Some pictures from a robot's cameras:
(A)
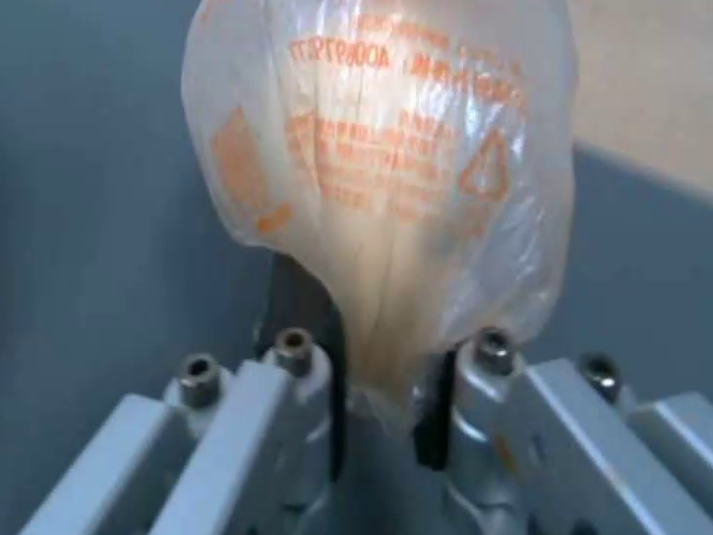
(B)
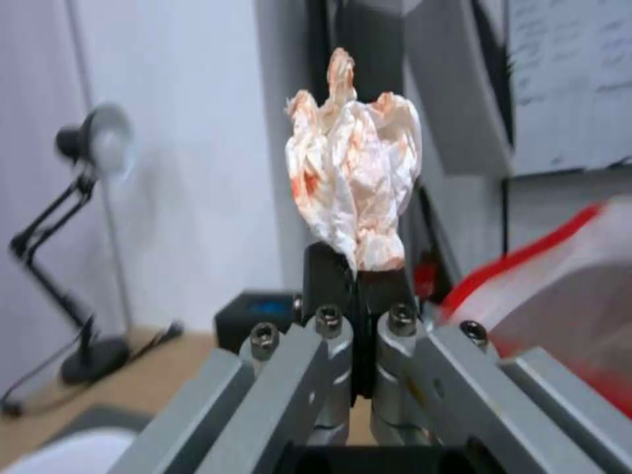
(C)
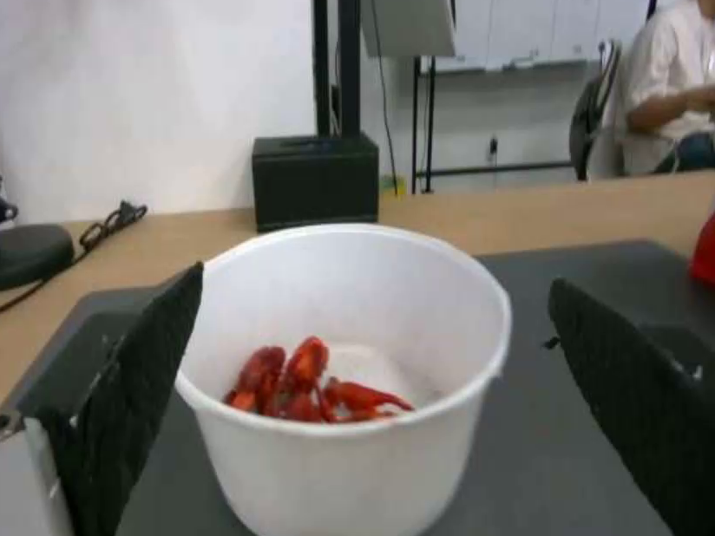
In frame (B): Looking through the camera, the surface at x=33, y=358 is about 83 centimeters away.
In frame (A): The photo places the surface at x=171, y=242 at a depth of 17 centimeters.
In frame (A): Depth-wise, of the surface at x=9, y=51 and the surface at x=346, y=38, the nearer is the surface at x=346, y=38.
